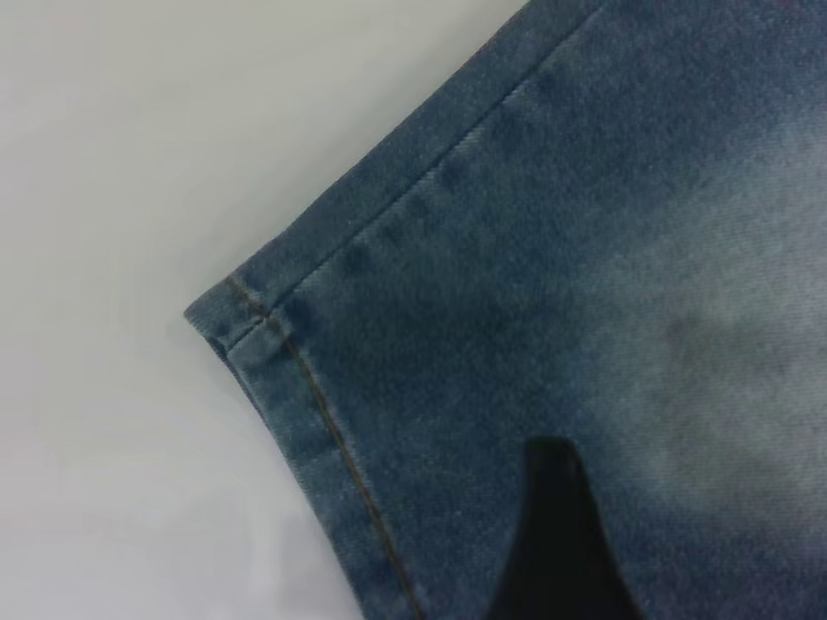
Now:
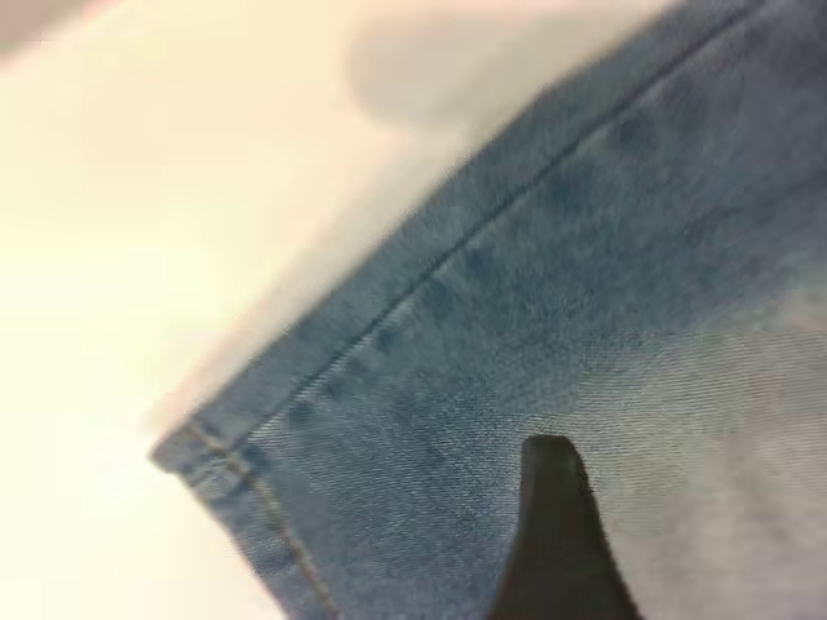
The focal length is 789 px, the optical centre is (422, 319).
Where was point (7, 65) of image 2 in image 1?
out of view
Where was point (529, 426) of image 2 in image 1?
[622, 326]
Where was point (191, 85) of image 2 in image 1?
out of view
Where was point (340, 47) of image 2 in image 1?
out of view
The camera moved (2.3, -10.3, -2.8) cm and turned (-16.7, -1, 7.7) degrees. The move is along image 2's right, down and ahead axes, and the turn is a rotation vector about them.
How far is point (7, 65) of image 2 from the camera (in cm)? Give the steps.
In image 1: out of view, so can't triangulate
Depth by eye ≈ 23.8 cm
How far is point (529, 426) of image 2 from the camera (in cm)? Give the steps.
In image 1: (622, 326)
Lens distortion: small
Without the rotation = (622, 326) rotated by (16.7, 1, -7.7) degrees = (630, 60)
Disparity in y = 60 - 426 = -366 px
Pixels from centre = 60 - 319 = -259 px
Depth = (focal length × move down - pixels from centre × move ahead) / disparity = (789 × (-10.3) - (-259) × (-2.8)) / (-366) = (-8126.7 - 725.2) / (-366) = -8851.9 / (-366) = 24.2 cm
